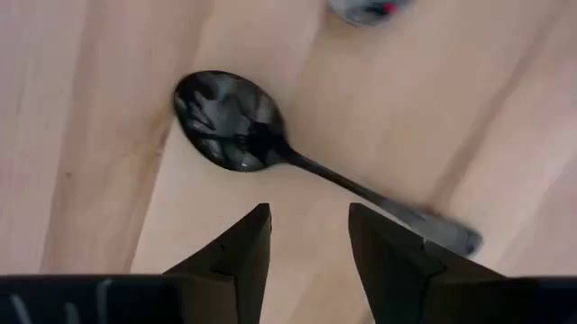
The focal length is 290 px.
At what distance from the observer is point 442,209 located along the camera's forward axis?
145mm

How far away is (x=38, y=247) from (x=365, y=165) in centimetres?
17.3

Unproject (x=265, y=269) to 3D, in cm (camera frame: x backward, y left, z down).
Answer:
(-9.0, 0.7, 3.3)

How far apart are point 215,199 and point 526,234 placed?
6.34 inches

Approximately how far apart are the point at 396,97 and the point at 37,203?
18.0 centimetres

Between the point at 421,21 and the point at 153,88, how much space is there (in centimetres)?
11.8

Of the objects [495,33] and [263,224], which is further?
[495,33]

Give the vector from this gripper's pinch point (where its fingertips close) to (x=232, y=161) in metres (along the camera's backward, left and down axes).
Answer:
(-0.014, 0.034, -0.019)

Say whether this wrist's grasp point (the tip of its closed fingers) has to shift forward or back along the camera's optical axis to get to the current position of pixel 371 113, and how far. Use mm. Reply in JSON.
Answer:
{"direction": "forward", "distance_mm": 22}

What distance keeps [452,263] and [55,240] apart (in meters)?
0.180

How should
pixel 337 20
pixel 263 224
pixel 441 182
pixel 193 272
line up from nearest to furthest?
pixel 193 272 → pixel 263 224 → pixel 337 20 → pixel 441 182

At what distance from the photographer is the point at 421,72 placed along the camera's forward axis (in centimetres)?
12.6

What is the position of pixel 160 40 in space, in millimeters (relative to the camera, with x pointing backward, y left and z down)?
(-122, 53, -52)

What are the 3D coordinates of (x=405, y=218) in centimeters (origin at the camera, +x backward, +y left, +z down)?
(-14.6, -5.9, 2.7)

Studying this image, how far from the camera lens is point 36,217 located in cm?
14.6

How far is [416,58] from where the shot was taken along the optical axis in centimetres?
12.5

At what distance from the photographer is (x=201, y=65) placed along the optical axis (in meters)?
0.125

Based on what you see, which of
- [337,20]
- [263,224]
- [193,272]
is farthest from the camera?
[337,20]

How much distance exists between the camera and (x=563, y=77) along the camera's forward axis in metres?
0.127

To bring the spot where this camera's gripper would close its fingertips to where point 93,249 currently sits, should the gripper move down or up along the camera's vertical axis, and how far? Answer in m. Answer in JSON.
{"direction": "down", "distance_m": 0.027}

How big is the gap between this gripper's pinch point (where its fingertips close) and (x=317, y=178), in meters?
0.033

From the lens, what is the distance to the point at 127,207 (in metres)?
0.144

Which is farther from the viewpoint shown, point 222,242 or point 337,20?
point 337,20

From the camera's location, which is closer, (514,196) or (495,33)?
(495,33)

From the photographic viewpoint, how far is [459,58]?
0.125m

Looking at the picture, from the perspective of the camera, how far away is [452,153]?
5.39 inches

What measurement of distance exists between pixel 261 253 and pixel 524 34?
0.139 meters
